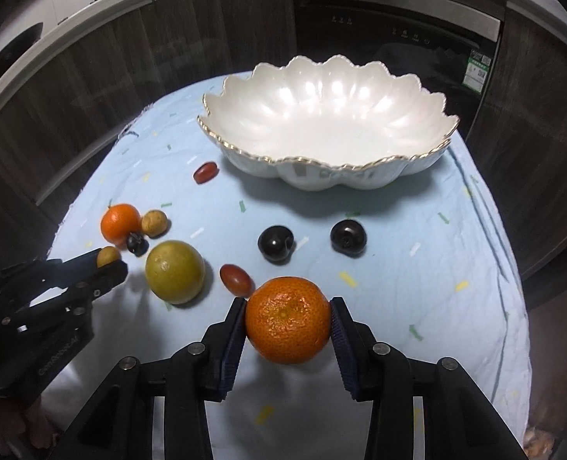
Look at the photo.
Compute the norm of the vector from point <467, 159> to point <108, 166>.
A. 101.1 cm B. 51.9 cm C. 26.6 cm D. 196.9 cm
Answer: B
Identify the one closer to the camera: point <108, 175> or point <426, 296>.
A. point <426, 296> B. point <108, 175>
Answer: A
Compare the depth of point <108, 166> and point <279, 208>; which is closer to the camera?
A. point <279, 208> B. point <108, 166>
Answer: A
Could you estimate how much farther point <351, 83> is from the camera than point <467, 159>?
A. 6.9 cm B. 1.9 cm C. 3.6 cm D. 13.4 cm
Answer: A
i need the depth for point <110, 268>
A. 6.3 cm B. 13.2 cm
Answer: B
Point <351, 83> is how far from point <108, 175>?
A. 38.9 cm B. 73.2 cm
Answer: A
